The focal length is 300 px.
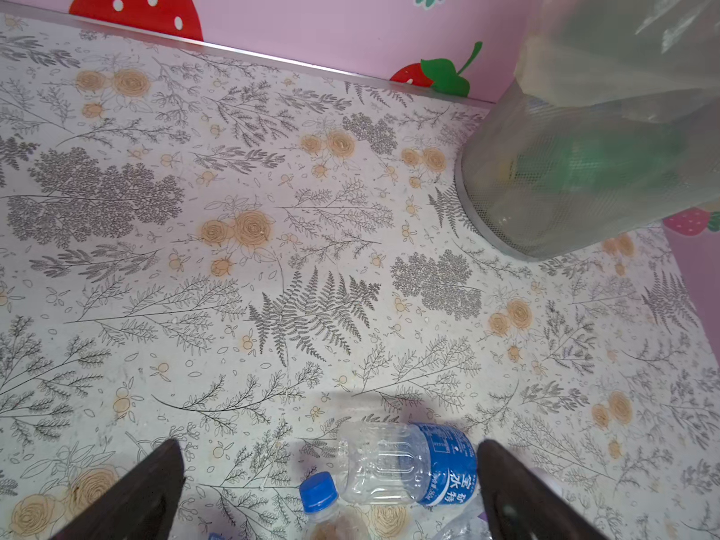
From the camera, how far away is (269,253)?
1.096 ft

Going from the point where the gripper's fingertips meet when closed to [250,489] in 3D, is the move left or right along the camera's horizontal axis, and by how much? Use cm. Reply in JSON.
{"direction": "left", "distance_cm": 9.1}

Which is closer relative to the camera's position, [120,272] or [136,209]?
[120,272]

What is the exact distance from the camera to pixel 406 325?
0.362 m

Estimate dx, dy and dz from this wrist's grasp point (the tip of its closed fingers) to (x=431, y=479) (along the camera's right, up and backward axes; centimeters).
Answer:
(6.9, -11.4, -16.6)

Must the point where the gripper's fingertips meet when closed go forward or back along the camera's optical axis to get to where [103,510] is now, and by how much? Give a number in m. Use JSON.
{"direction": "back", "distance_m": 0.033}

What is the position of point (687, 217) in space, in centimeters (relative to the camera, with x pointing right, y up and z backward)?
(58.3, 8.7, -59.9)

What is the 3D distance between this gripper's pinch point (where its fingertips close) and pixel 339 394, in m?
0.229

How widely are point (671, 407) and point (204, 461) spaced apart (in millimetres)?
606

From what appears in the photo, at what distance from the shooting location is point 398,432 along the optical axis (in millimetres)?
275

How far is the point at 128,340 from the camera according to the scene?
263 mm

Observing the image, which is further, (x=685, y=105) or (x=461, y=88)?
(x=461, y=88)

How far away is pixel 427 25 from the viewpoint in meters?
0.444

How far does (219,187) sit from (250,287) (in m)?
0.118

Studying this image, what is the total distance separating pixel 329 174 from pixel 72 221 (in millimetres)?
278

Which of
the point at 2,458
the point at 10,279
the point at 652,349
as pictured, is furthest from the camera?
the point at 652,349

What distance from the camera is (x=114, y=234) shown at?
28.7 cm

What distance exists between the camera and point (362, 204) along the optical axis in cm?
39.5

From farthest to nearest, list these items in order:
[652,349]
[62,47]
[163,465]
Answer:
[652,349] > [62,47] > [163,465]

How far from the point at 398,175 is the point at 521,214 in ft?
0.530

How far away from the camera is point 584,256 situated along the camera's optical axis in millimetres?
497

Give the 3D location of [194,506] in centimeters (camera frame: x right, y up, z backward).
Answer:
(-14.3, -19.1, -24.2)

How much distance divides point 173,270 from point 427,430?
29.0cm

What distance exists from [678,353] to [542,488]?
606 millimetres

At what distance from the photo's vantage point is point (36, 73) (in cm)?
31.1

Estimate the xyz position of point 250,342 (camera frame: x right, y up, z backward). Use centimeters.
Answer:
(-11.3, -7.0, -29.8)
